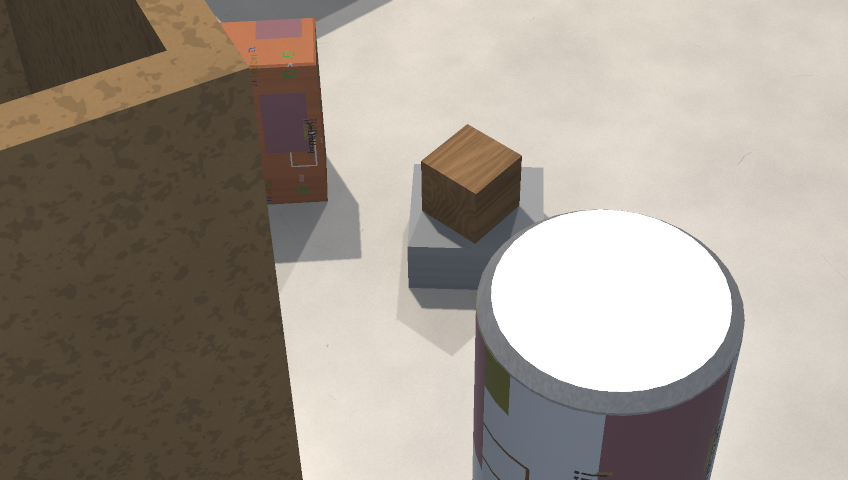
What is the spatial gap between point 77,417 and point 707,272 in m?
0.17

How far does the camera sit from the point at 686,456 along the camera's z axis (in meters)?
0.41

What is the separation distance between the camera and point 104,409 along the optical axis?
354 millimetres

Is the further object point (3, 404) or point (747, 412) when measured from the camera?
point (747, 412)

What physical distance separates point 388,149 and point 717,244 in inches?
5.47

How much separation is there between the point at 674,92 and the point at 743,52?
0.04m

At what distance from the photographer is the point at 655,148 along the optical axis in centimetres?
60.3

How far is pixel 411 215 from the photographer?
1.795 feet

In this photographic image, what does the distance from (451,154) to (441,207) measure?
0.067 feet

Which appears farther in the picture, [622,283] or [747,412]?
[747,412]

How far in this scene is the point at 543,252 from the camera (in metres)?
0.42

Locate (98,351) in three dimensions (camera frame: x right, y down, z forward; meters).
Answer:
(-0.075, 0.026, 0.339)

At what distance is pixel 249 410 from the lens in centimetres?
38.1

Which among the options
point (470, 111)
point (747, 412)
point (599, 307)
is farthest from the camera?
point (470, 111)

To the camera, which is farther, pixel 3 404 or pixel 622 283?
pixel 622 283

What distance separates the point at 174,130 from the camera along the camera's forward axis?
12.02 inches

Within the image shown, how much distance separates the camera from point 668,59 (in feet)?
2.10

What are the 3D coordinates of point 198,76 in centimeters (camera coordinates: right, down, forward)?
(-4.6, -3.4, 30.2)

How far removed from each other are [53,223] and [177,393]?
0.235ft

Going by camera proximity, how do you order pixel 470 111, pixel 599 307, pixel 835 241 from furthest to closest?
pixel 470 111
pixel 835 241
pixel 599 307

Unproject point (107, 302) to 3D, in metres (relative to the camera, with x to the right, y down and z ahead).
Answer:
(-0.071, 0.014, 0.330)

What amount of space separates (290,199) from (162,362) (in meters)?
0.23

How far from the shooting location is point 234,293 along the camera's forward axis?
0.35 m
